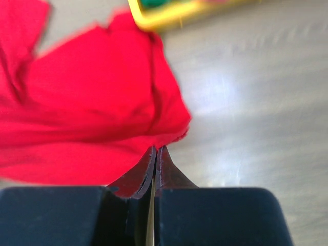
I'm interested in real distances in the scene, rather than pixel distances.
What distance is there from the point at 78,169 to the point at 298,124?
0.360 m

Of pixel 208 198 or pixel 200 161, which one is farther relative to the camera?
pixel 200 161

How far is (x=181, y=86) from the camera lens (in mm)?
334

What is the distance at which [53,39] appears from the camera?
35.0cm

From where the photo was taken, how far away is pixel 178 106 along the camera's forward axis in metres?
0.335

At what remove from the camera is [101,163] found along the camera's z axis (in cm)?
31.9

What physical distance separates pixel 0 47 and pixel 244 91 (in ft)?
1.398

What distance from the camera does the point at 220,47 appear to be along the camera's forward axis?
32.5 centimetres

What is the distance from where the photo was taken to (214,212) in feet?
0.102

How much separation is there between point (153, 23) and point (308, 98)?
26.5 centimetres

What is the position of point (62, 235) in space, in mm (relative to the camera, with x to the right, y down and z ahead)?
(-15, 16, 29)

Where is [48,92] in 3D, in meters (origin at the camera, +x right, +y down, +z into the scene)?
(-0.205, -0.056, 0.353)

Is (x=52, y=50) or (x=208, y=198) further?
(x=52, y=50)

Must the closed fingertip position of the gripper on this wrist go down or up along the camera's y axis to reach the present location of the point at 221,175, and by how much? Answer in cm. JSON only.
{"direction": "down", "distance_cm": 6.5}

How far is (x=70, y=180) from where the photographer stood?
0.327 metres

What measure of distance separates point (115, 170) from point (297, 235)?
0.314 meters

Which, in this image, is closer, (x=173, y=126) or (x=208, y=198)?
(x=208, y=198)

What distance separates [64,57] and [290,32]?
374 millimetres

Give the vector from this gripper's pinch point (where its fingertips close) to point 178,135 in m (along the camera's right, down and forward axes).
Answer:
(0.027, 0.000, 0.188)

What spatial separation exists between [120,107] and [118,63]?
0.074m

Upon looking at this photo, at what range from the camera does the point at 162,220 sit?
3.1 cm

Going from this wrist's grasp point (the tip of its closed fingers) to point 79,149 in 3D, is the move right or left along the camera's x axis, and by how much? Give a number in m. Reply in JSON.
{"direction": "left", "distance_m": 0.133}

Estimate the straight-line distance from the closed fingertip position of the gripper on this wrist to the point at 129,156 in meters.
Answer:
0.171

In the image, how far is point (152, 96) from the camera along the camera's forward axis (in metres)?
0.337

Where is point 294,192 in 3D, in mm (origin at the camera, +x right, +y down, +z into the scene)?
(209, 110, 326)
